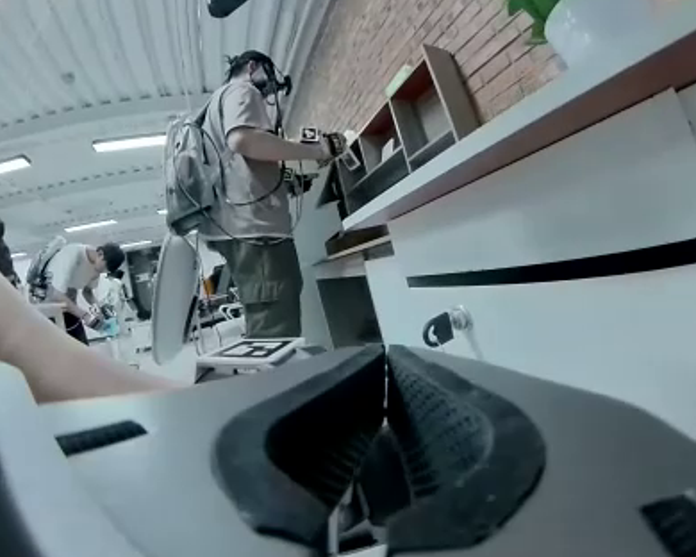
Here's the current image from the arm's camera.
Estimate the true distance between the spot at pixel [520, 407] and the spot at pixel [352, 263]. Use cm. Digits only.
83.1
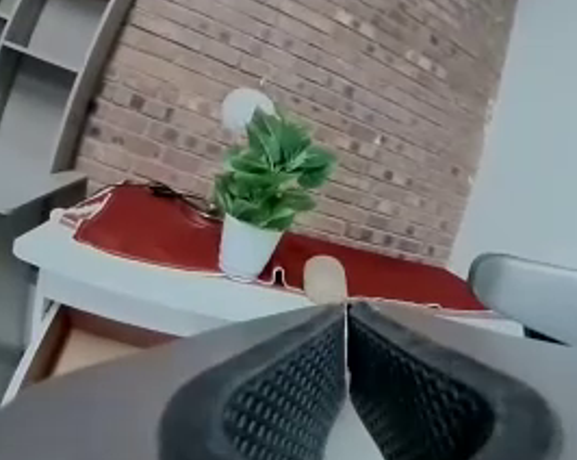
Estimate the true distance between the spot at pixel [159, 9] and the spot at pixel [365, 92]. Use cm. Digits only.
73.3
